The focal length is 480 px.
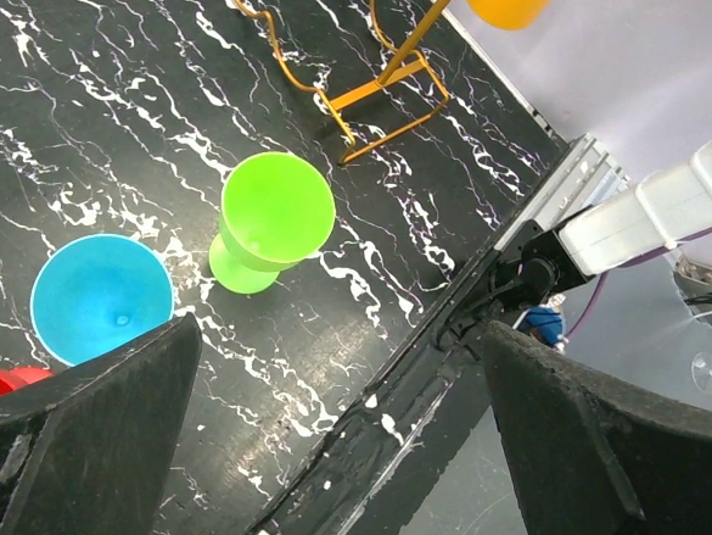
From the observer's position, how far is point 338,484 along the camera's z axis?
1.576 feet

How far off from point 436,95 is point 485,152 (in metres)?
0.10

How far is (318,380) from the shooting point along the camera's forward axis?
19.40 inches

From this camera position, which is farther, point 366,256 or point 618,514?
point 366,256

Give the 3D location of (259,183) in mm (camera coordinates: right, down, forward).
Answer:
(-75, -65, 370)

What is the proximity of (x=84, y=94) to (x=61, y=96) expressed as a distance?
0.02 m

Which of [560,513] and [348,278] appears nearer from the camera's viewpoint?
[560,513]

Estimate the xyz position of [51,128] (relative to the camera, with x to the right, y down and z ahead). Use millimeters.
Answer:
(-292, -133, 447)

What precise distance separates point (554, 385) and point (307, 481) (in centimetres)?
42.6

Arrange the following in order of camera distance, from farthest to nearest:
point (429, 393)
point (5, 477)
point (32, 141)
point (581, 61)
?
1. point (581, 61)
2. point (429, 393)
3. point (32, 141)
4. point (5, 477)

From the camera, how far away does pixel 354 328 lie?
20.44 inches

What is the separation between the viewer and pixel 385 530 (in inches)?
19.11

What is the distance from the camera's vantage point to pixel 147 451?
0.11 meters

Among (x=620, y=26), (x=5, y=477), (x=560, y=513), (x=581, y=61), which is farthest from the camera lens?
(x=581, y=61)

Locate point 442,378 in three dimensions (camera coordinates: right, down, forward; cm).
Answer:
(9.8, 12.6, 54.6)

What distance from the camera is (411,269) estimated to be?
559 millimetres

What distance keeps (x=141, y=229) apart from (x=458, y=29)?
1.648 ft

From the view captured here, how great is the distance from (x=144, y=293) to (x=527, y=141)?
0.54 meters

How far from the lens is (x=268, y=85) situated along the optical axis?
0.54 m

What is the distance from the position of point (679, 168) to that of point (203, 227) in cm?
41.7

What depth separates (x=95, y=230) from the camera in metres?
0.44

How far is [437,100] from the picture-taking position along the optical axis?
2.049 feet
